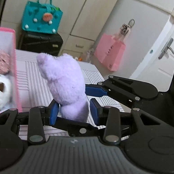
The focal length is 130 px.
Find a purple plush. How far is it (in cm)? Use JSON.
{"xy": [64, 83], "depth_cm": 13.7}
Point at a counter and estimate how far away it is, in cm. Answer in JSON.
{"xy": [31, 74], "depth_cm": 40.2}
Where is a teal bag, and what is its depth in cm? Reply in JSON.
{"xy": [41, 15], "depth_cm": 87.7}
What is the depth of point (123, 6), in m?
1.154
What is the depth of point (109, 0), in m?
1.158
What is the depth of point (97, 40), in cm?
143.7
